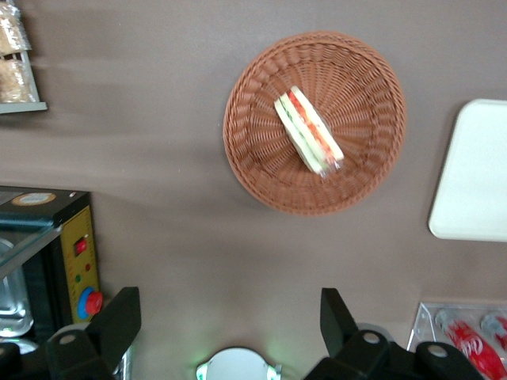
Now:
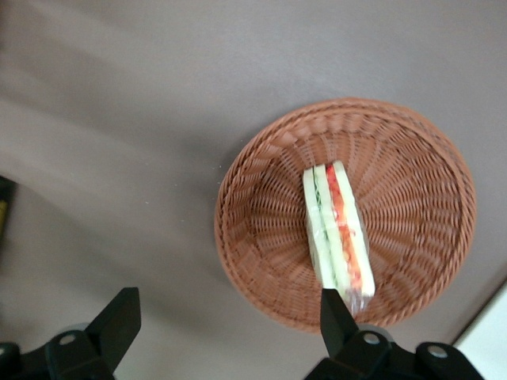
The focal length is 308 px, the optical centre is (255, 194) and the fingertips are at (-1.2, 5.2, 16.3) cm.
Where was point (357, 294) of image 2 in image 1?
[331, 160]
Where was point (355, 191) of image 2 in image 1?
[314, 102]
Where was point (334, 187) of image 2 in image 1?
[297, 103]
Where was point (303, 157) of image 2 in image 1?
[270, 94]
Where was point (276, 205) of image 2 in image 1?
[266, 135]
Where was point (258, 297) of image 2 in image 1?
[279, 202]
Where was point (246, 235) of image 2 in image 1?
[254, 164]
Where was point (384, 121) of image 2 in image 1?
[311, 45]
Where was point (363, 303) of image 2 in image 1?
[337, 165]
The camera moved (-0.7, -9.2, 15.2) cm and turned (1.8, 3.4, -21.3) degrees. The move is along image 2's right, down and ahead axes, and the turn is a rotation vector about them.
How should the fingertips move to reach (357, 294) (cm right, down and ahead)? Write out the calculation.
Same point in image 1: (331, 160)
Lens distortion: small
Corrected for the turn = (331, 160) rotated by (-1.8, -3.4, 21.3) degrees = (317, 196)
Parallax in y = 196 - 294 = -98 px
Pixels from centre = 196 - 194 = 2 px
Depth = (focal length * move down - pixels from centre * move ahead) / parallax = (308 * (-9.2) - 2 * 15.2) / (-98) = (-2833.6 - 30.4) / (-98) = -2864 / (-98) = 29.2 cm
Right of the camera = (x - centre x) * depth / focal length = (357 - 255) * 29.2 / 308 = 9.7 cm
Down from the camera = (y - centre y) * depth / focal length = (294 - 194) * 29.2 / 308 = 9.5 cm
Offset = (right, down, depth) - fingertips = (9.7, 9.5, 29.2) - (-1.2, 5.2, 16.3) = (10.9, 4.3, 12.9) cm
Between the fingers? no
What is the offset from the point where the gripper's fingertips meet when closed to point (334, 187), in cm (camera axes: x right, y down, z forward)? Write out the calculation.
Same point in image 1: (297, 103)
Lens distortion: small
Corrected for the turn = (297, 103) rotated by (-1.8, -3.4, 21.3) degrees = (306, 132)
Parallax in y = 132 - 187 = -55 px
Pixels from centre = 132 - 194 = -62 px
Depth = (focal length * move down - pixels from centre * move ahead) / parallax = (308 * (-9.2) - (-62) * 15.2) / (-55) = (-2833.6 - (-942.4)) / (-55) = -1891.2 / (-55) = 34.4 cm
Right of the camera = (x - centre x) * depth / focal length = (334 - 255) * 34.4 / 308 = 8.8 cm
Down from the camera = (y - centre y) * depth / focal length = (187 - 194) * 34.4 / 308 = -0.8 cm
Offset = (right, down, depth) - fingertips = (8.8, -0.8, 34.4) - (-1.2, 5.2, 16.3) = (10.0, -6.0, 18.1) cm
Between the fingers? no
